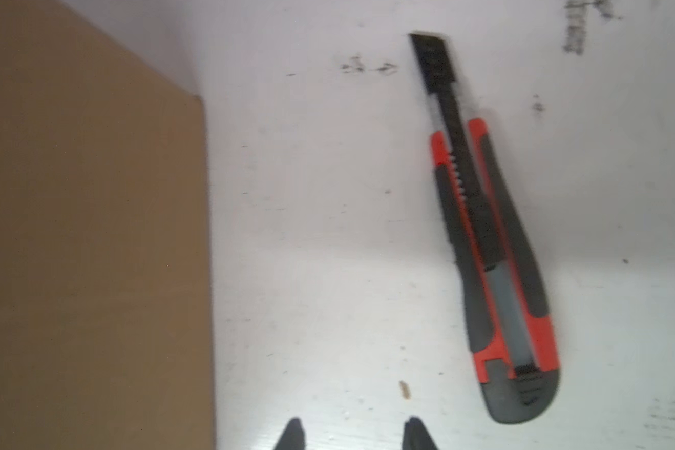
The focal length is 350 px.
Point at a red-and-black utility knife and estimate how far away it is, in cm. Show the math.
Position in the image: (507, 318)
Opposite edges: (448, 232), (518, 217)
Size in pixels = sqrt((518 - 448)^2 + (232 - 217)^2) = 72 px
Real size: about 3.5 cm
Distance = focal length * real size / size in pixels = 350 * 3.5 / 72 = 17.0 cm
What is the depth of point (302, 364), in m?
0.20
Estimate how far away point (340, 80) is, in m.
0.20
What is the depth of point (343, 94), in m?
0.20
